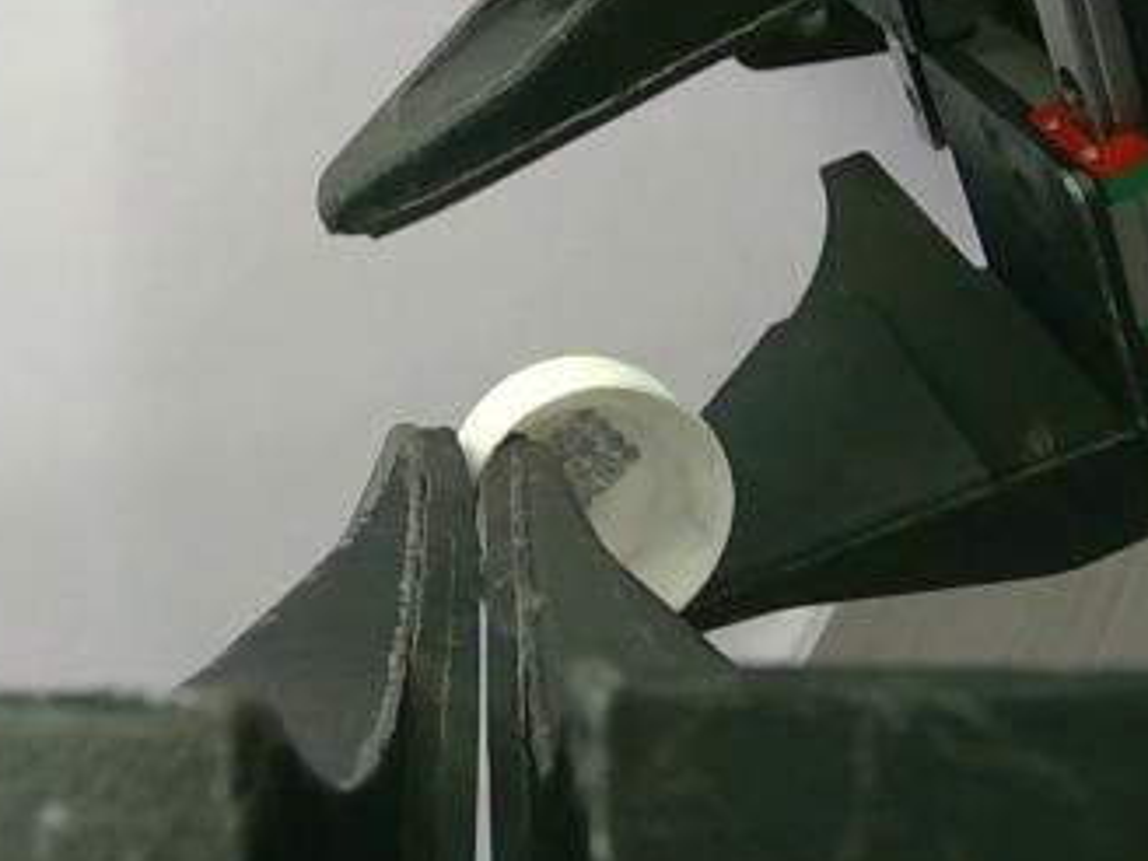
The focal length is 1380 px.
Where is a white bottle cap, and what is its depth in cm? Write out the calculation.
Pixel: (642, 456)
Opposite edges: (500, 381), (726, 535)
Apparent size = sqrt((726 - 500)^2 + (535 - 381)^2) = 273 px
Real size: about 3.2 cm
Distance = focal length * real size / apparent size = 1380 * 3.2 / 273 = 16.2 cm
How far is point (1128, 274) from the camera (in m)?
0.171
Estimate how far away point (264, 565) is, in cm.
72.4
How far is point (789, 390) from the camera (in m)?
0.210
